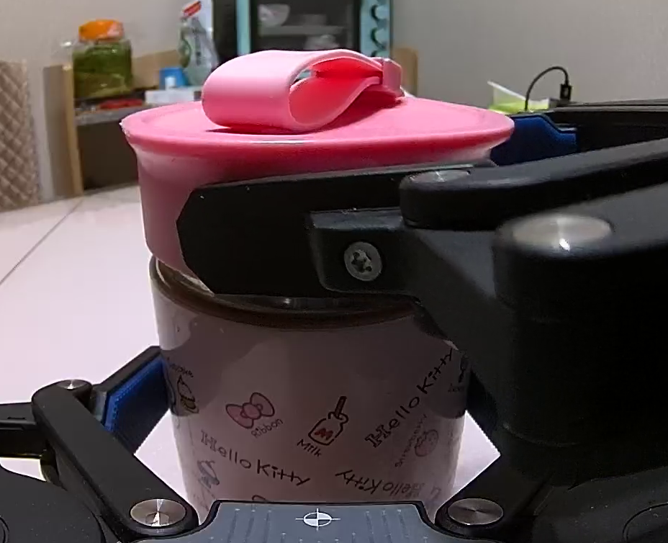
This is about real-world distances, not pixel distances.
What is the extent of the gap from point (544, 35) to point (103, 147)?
3.118 feet

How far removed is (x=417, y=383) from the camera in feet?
0.317

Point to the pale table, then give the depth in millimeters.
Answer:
(27, 270), 373 millimeters

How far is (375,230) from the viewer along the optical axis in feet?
0.224

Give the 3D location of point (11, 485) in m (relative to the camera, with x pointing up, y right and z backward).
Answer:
(-0.033, -0.048, -0.066)

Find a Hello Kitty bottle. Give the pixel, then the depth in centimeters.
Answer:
(308, 443), 9.6 centimeters

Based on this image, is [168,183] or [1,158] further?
[1,158]

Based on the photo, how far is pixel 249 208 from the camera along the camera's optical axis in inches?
3.34

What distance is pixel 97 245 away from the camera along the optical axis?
16.85 inches

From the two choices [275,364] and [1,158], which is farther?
[1,158]

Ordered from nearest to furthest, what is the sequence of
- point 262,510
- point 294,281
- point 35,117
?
point 262,510, point 294,281, point 35,117

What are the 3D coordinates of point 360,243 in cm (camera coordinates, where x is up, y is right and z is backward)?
(0.4, 0.3, -7.0)

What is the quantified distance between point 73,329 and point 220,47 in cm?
102.3

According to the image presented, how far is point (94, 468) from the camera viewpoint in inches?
2.86

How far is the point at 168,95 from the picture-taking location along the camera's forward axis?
103.2 centimetres

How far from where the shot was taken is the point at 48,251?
0.409m

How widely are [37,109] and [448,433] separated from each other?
1.305 meters

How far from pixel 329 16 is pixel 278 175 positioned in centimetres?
130.2

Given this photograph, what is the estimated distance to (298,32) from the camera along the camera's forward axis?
1206 mm
